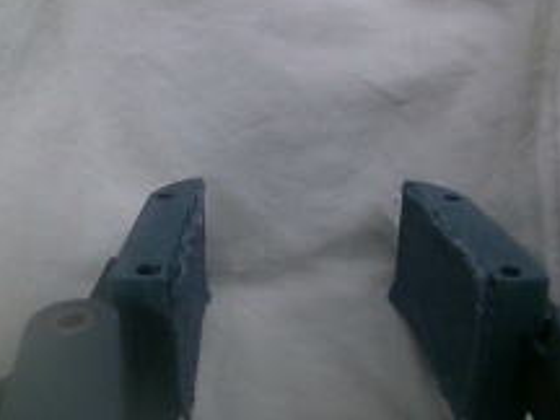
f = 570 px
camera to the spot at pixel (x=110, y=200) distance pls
Estimated at 13.8cm.
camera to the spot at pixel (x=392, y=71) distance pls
Estimated at 14.6cm.
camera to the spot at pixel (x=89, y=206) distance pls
Estimated at 13.7cm.
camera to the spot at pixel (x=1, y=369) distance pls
Estimated at 11.9cm.
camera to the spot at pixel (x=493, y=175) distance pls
Estimated at 13.1cm.
